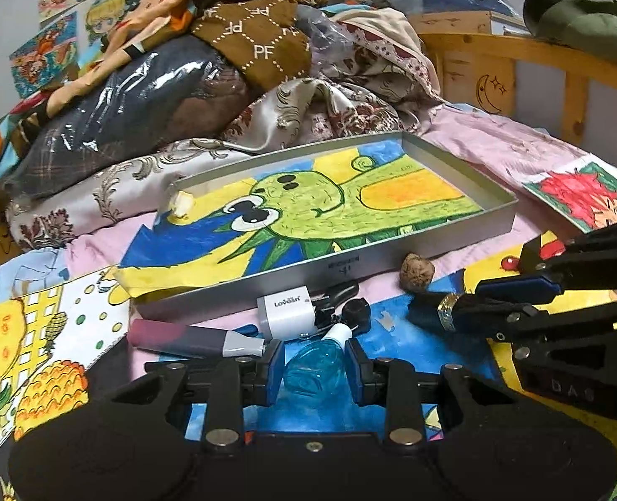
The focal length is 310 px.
1. Point to a blue drawing, then give the depth in centimeters. It may not be in the frame, in which case answer 'not visible'.
(x=395, y=343), 20.3 centimetres
2. Taking depth into account, what's the distance between the little blue bottle at (x=313, y=366) and point (x=226, y=266), in centimeters? It may not be in the frame, in which case answer 'not visible'.
17.1 centimetres
